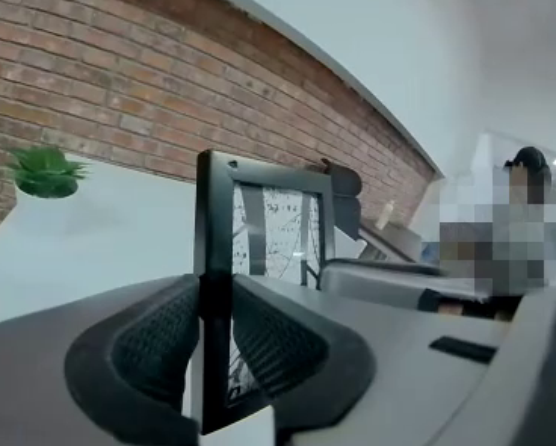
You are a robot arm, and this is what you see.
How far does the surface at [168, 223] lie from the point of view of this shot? About 52.3 centimeters.
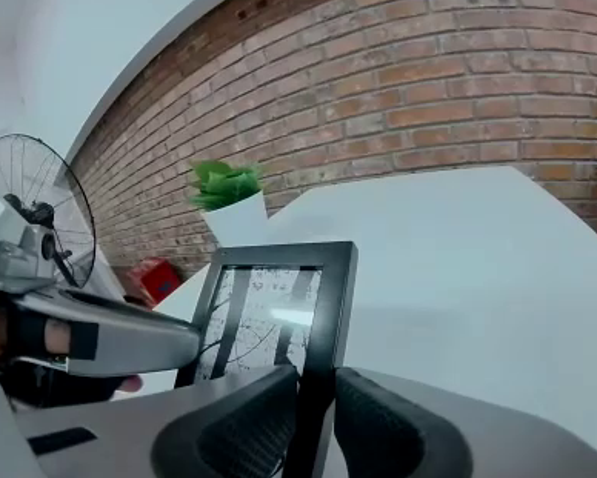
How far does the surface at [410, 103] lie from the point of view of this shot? About 53.6 centimeters.
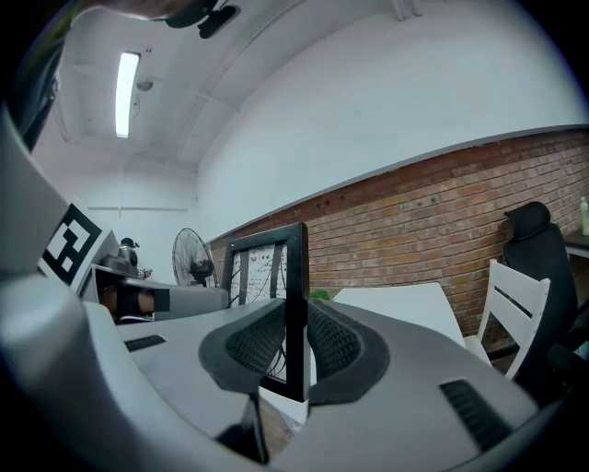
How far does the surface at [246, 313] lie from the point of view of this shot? About 7.9 centimeters.
